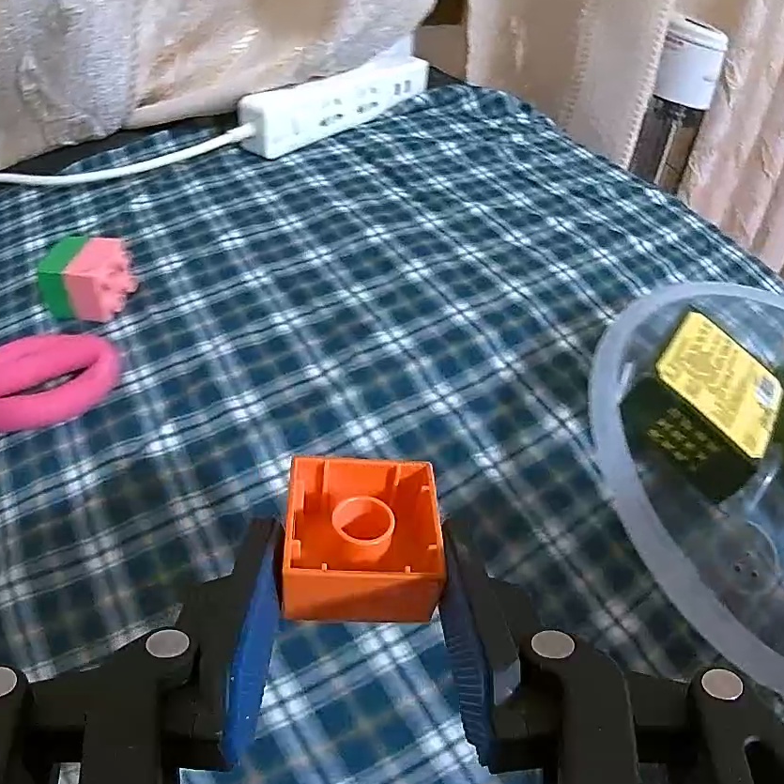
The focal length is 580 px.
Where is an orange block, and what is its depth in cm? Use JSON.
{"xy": [361, 553], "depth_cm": 10.8}
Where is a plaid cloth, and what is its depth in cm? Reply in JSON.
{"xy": [413, 286], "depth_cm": 29.8}
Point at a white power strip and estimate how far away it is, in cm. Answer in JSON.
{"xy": [294, 116], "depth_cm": 39.1}
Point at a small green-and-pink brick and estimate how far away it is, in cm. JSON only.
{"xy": [84, 278], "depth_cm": 25.8}
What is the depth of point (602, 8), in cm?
45.1
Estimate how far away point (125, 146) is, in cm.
41.2
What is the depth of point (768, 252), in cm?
118.2
